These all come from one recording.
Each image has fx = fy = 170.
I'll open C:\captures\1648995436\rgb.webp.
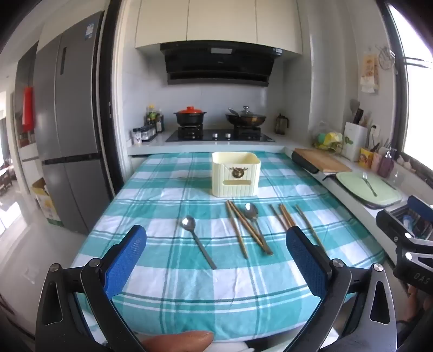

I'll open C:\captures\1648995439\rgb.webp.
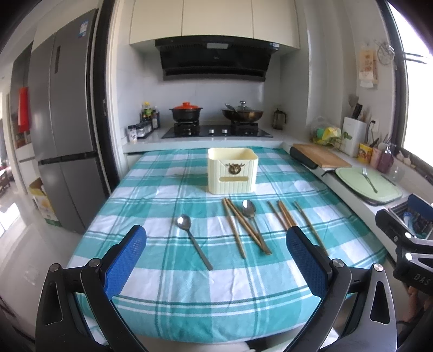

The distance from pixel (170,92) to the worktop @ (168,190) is 1112 millimeters.
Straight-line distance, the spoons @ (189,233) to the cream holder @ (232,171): 233 millimeters.
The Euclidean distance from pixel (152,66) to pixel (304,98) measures 1298 millimeters.
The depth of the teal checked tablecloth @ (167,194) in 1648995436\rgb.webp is 584 millimeters.
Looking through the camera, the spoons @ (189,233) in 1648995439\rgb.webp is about 400 millimeters away.
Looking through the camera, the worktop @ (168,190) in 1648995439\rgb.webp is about 583 millimeters away.
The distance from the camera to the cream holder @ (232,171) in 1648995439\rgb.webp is 521 millimeters.
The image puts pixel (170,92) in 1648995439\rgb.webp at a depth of 1312 millimeters.
